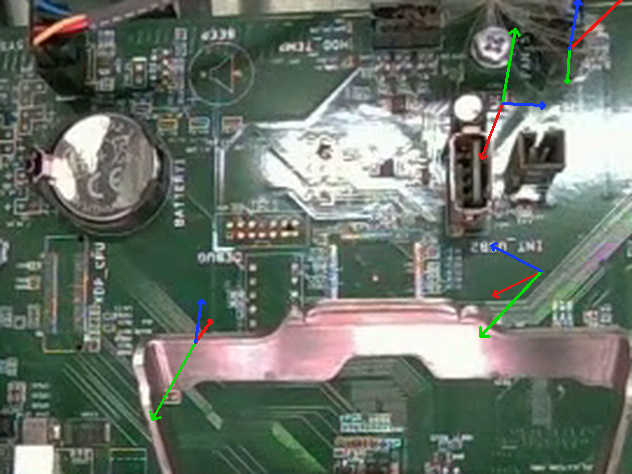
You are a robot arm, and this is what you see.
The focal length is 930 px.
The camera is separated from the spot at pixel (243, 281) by 0.17 m.
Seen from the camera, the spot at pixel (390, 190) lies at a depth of 0.17 m.
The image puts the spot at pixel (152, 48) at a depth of 0.18 m.
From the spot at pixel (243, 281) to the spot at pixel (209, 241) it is 0.01 m.
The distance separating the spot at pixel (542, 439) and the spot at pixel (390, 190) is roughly 0.05 m.
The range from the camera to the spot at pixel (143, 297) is 0.17 m.
